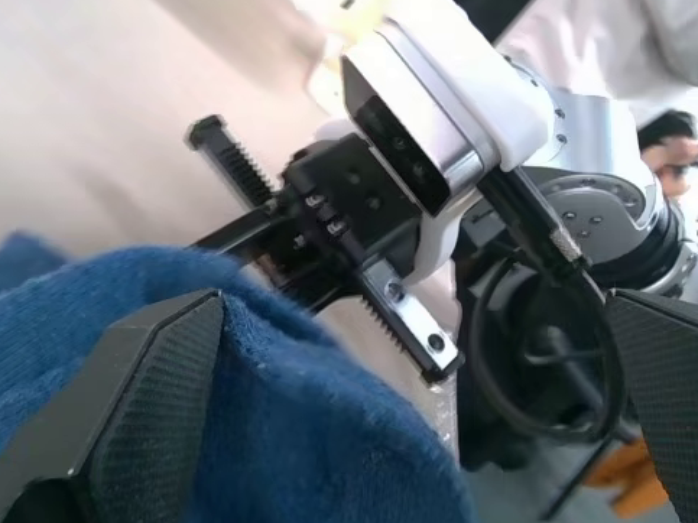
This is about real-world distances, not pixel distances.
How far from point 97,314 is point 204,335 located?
1.27 inches

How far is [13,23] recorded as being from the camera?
0.229 m

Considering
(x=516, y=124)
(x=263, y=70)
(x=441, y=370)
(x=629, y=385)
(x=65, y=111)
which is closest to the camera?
(x=629, y=385)

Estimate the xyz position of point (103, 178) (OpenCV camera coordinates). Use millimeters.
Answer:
(-90, -30, 210)

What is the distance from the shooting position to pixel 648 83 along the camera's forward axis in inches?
37.37

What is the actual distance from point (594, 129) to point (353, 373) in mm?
173

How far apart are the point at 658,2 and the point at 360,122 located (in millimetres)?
939

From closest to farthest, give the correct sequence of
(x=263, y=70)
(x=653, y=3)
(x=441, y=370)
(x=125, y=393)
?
(x=125, y=393), (x=441, y=370), (x=263, y=70), (x=653, y=3)

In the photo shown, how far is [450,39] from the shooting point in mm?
123

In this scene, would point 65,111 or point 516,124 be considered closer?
point 516,124

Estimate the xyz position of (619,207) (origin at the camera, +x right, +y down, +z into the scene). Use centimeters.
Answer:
(10.9, -2.2, 22.7)

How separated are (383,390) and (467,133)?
2.30 inches

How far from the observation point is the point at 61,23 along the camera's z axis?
0.253 m

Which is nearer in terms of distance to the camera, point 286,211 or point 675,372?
point 675,372

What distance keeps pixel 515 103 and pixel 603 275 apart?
0.587 feet

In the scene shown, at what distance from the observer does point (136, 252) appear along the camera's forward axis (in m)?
0.112

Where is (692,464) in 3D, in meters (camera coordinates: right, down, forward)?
(0.046, 0.027, 0.074)

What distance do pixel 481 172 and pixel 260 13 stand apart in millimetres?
381

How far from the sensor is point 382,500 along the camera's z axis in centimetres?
10.4

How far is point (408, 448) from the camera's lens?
0.329 feet

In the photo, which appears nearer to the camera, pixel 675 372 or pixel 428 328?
pixel 675 372

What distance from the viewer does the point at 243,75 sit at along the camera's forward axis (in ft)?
1.164

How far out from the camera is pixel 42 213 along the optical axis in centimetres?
18.0
